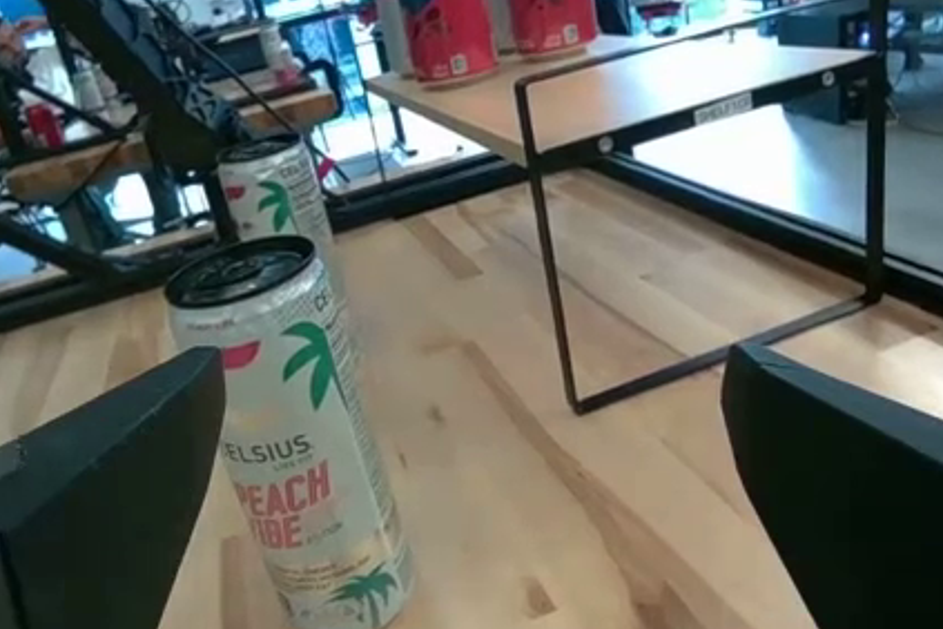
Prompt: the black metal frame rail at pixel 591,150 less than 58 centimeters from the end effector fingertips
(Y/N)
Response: Y

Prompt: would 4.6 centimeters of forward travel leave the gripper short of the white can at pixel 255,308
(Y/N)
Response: Y

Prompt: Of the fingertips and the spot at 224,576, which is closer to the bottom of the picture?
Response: The spot at 224,576 is nearer the bottom of the picture than the fingertips.

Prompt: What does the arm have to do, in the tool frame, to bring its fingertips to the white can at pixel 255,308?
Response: Shift 5.9 centimeters to the left, 3.5 centimeters down and 10.3 centimeters forward.

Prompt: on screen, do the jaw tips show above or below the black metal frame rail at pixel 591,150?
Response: In the photo, the jaw tips are below the black metal frame rail at pixel 591,150.

